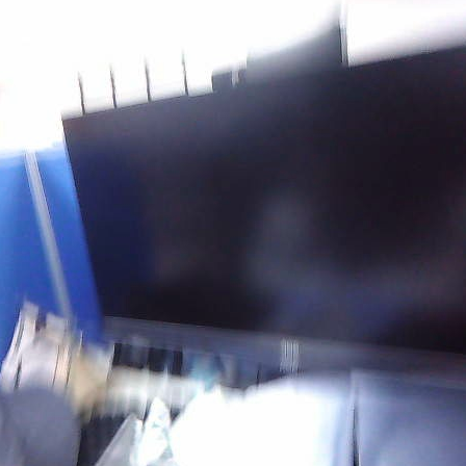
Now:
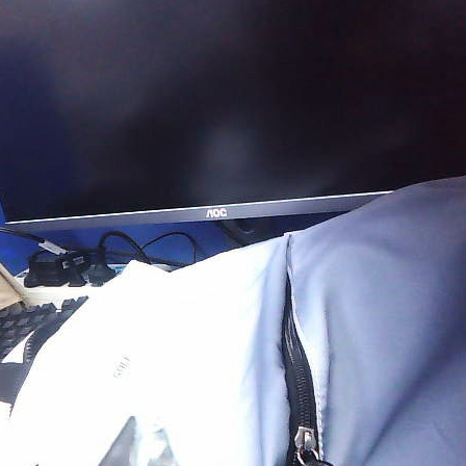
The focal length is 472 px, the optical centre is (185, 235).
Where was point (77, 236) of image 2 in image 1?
hidden
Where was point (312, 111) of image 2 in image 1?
[380, 286]
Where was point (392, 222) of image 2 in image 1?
[446, 424]
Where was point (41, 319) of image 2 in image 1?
hidden
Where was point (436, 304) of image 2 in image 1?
out of view
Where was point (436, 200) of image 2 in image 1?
out of view
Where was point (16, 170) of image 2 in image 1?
[114, 283]
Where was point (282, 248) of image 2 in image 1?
[348, 408]
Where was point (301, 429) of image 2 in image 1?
out of view
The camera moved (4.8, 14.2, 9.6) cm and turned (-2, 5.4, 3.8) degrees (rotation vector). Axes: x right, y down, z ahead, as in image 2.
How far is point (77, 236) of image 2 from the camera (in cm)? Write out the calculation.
In image 1: hidden, so can't triangulate
Depth by eye ≈ 74.6 cm
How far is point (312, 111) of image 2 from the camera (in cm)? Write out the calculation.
In image 1: (380, 286)
Lens distortion: small
Without the rotation = (380, 286) rotated by (2, -5.4, -3.8) degrees = (332, 257)
Shift in y = 257 − 111 = 146 px
Pixels from centre = 257 − 235 = 22 px
Depth = (focal length × move down − pixels from centre × move ahead) / shift = (472 × 14.2 − 22 × 9.6) / 146 = (6702.4 − 211.2) / 146 = 6491.2 / 146 = 44.5 cm
